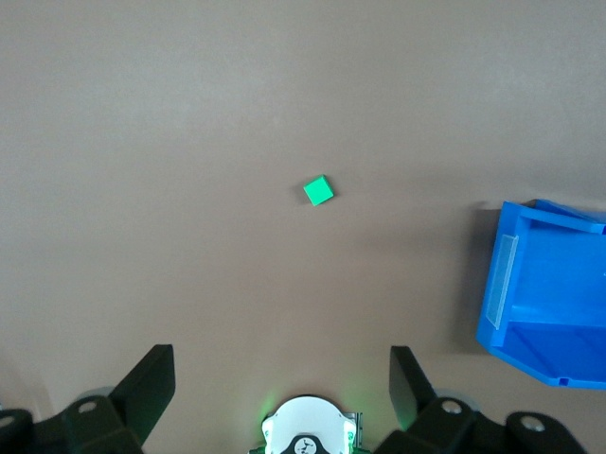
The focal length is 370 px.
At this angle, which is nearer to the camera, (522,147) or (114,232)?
(522,147)

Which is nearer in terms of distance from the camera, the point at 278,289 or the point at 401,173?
the point at 401,173

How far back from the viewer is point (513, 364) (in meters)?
0.558

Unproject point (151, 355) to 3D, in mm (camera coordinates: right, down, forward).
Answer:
(-58, 47, 137)

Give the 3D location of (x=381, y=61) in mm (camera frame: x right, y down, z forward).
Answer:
(112, -252, 544)

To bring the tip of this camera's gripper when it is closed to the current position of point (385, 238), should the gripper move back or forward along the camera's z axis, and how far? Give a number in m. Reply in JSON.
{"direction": "forward", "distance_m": 0.452}

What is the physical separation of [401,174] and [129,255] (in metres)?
0.493

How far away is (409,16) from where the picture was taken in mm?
526

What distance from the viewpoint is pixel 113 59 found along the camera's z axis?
0.566m

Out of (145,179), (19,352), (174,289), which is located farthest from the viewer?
(19,352)

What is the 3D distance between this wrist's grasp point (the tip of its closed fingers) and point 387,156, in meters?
0.474

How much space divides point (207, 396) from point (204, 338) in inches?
5.23

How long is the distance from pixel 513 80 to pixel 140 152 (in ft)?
1.943

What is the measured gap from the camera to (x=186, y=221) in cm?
62.9

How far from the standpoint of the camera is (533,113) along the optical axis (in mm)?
552

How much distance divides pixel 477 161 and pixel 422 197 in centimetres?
10.0

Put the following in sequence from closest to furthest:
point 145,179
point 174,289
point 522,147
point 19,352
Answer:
point 522,147 → point 145,179 → point 174,289 → point 19,352

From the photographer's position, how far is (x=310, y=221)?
2.020 feet

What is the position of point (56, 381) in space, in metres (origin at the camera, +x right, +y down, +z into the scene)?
(-0.506, 0.306, 0.737)

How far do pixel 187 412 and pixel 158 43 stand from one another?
68.0 centimetres

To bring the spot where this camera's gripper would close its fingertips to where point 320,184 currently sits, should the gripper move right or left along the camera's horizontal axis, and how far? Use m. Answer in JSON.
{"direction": "right", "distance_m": 0.033}

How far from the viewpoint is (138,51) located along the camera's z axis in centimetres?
56.1

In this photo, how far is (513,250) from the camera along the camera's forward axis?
1.777 feet

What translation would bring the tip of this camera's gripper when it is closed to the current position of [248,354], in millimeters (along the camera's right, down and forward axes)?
(-98, 171, 529)

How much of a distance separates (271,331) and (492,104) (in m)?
0.527

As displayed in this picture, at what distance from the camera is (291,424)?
0.690m

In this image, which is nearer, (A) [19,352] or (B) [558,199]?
(B) [558,199]
